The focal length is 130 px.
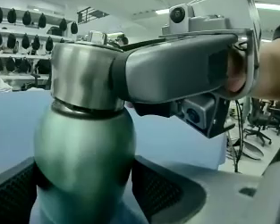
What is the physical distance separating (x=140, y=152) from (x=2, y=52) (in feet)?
7.934

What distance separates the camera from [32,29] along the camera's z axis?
1.505 metres

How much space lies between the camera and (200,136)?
33.3 cm

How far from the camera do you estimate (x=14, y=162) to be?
0.394ft

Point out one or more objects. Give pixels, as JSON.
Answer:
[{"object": "green metal bottle", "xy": [84, 154]}]

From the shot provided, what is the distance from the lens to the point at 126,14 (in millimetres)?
3761

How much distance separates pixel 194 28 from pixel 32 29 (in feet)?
8.581

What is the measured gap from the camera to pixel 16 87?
5.620 ft

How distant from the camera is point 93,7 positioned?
285.5cm

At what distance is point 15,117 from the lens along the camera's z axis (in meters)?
0.211

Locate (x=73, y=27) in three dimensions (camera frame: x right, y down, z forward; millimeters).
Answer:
(-1195, -1710, 2127)

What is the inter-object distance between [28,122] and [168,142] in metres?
0.288

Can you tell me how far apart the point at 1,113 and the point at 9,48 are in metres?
2.172

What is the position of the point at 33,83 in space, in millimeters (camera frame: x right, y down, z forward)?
(-1831, -484, 1822)

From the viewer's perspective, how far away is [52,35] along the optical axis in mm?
1812
